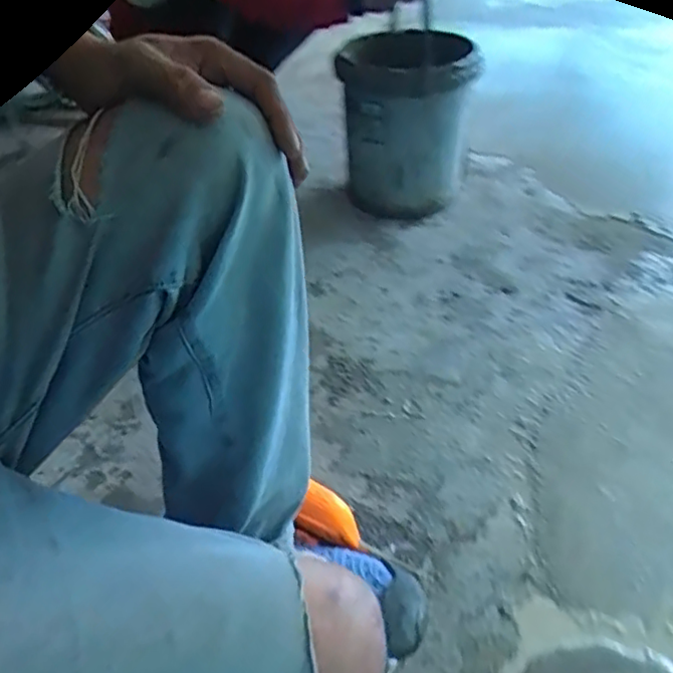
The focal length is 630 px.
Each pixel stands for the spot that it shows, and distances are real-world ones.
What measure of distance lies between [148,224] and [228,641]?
0.265 metres

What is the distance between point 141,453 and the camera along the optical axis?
35.80 inches

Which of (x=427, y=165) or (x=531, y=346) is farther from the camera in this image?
(x=427, y=165)

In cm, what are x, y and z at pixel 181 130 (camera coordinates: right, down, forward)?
(-9.7, -12.9, 39.5)

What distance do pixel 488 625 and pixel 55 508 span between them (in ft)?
1.579

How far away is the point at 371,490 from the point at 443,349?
314 mm

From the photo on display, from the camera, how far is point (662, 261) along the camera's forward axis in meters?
1.296

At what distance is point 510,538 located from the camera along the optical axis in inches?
30.32

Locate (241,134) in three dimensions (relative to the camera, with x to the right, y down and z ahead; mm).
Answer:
(-61, -131, 408)

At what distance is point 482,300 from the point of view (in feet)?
3.756

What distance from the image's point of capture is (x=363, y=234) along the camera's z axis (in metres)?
1.339

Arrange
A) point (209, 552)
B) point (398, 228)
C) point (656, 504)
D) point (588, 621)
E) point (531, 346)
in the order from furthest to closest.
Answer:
point (398, 228), point (531, 346), point (656, 504), point (588, 621), point (209, 552)

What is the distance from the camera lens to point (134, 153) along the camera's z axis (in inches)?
15.81

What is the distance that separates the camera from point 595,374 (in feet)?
3.298

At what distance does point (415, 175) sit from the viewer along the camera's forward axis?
4.388 feet

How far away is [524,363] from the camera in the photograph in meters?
1.059

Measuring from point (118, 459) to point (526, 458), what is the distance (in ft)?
1.885

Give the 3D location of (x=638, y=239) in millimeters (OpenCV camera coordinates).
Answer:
(678, -218, 1417)

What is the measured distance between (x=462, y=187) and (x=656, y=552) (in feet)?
3.253

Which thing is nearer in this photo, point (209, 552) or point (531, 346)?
point (209, 552)

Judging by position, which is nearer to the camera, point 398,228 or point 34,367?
point 34,367

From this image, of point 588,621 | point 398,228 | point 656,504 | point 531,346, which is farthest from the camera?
point 398,228

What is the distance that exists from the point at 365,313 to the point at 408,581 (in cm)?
54.3
